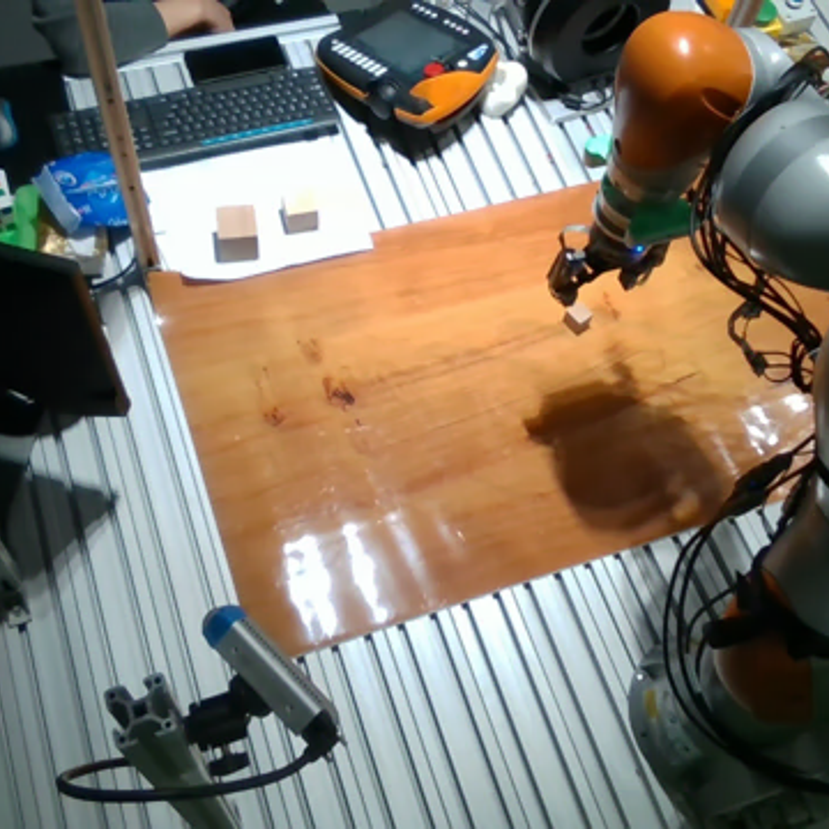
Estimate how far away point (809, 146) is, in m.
0.837
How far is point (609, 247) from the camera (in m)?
1.205
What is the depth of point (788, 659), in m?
0.927
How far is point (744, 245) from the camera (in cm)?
89.0
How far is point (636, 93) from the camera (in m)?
0.984
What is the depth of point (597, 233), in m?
1.210
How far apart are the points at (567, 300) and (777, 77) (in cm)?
39.8
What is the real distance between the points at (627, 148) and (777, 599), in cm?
46.2
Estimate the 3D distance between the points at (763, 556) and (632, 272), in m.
0.483
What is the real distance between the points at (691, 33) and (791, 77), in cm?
11.1
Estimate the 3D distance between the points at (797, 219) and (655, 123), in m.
0.211
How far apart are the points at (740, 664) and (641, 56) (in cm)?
56.8
